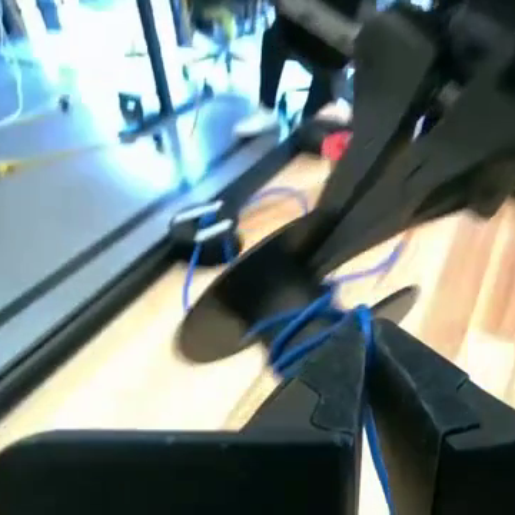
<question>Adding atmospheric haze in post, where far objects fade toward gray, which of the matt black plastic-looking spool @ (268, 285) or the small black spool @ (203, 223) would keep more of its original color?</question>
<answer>the matt black plastic-looking spool</answer>
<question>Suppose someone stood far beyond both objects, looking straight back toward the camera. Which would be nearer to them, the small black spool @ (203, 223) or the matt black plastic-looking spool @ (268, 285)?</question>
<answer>the small black spool</answer>
